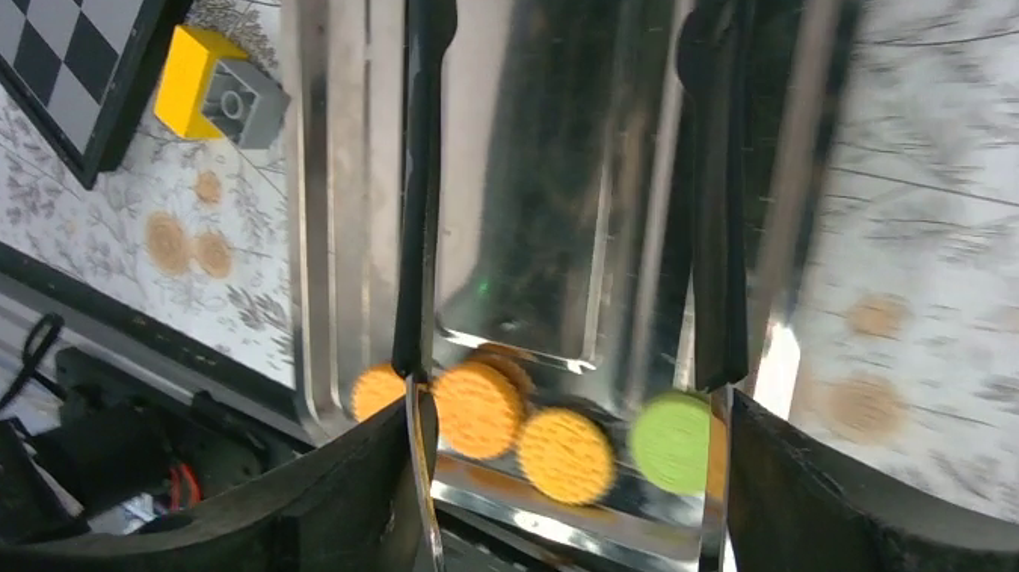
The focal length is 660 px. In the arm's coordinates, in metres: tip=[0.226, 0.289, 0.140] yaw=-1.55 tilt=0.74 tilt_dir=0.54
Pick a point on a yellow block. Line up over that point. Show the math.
Yellow block: at (201, 44)
Spot straight below the gripper: (715, 292)
Error right in the picture: about -0.250 m
Error up in the picture: about 0.110 m
Picture right, in the arm's axes = (cos(yaw), sin(yaw)) = (cos(-1.55), sin(-1.55)) = (0.021, -1.000)
Picture up, in the arm's axes = (-sin(yaw), cos(yaw)) = (1.000, 0.021)
Move = error right * picture right + error up * picture up = -0.250 * (0.021, -1.000) + 0.110 * (1.000, 0.021) = (0.105, 0.252) m
Target = tip + move = (0.226, 0.289) + (0.105, 0.252) = (0.331, 0.541) m
Distance to move = sqrt(0.105^2 + 0.252^2) = 0.273 m
Already lined up (within 0.02 m)? 0.273 >= 0.02, so no
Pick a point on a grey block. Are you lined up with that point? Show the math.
Grey block: at (245, 100)
Spot straight below the gripper: (715, 292)
Error right in the picture: about -0.230 m
Error up in the picture: about 0.083 m
Picture right, in the arm's axes = (cos(yaw), sin(yaw)) = (cos(-1.55), sin(-1.55)) = (0.021, -1.000)
Picture up, in the arm's axes = (-sin(yaw), cos(yaw)) = (1.000, 0.021)
Move = error right * picture right + error up * picture up = -0.230 * (0.021, -1.000) + 0.083 * (1.000, 0.021) = (0.078, 0.232) m
Target = tip + move = (0.226, 0.289) + (0.078, 0.232) = (0.304, 0.521) m
Distance to move = sqrt(0.078^2 + 0.232^2) = 0.245 m
Lined up (within 0.02 m)? 0.245 >= 0.02, so no
